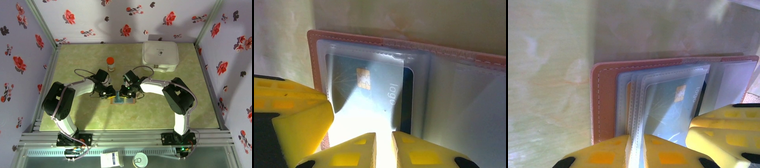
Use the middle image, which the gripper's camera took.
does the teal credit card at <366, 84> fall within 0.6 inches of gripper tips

no

